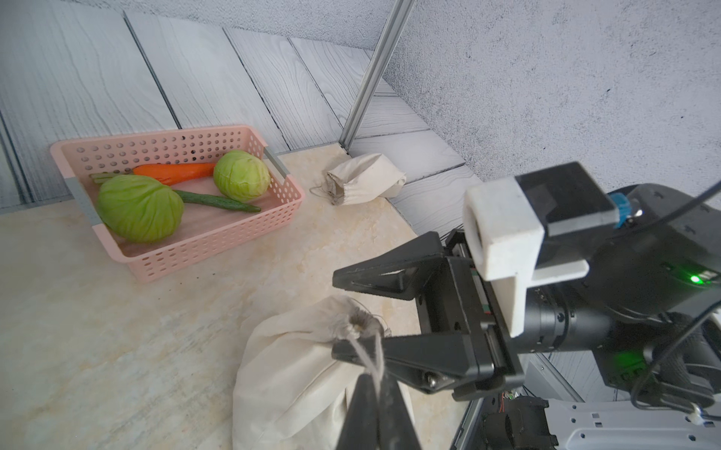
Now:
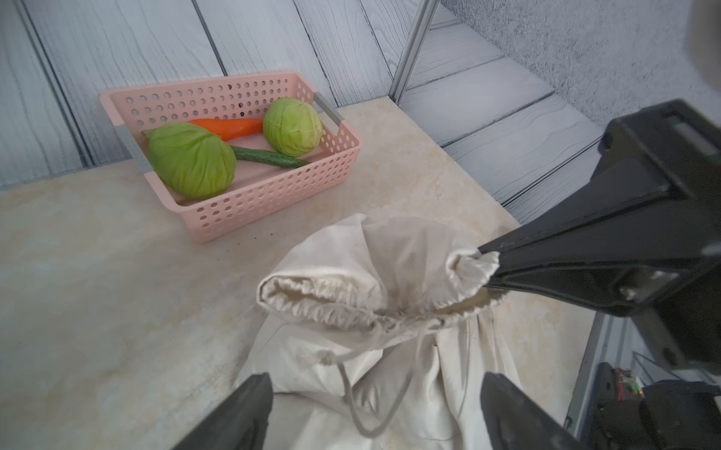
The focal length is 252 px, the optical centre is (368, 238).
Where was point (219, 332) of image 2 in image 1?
[155, 367]
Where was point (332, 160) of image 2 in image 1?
[275, 211]
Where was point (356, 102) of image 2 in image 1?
[308, 147]
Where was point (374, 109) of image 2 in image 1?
[323, 155]
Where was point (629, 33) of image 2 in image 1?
[510, 132]
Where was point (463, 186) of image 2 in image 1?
[395, 230]
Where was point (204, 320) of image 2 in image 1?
[141, 356]
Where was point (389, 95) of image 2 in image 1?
[339, 141]
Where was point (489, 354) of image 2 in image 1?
hidden
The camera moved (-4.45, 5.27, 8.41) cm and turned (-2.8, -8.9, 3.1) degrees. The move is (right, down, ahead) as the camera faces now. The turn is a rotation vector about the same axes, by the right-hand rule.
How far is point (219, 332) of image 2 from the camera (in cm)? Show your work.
Match in image 1: (155, 367)
Lens distortion: small, but non-square pixels can throw off triangulation
Depth by eye ~ 29.1 cm
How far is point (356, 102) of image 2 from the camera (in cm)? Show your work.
Match in image 1: (308, 147)
Lens distortion: small, but non-square pixels can throw off triangulation
Depth by eye ~ 65.2 cm
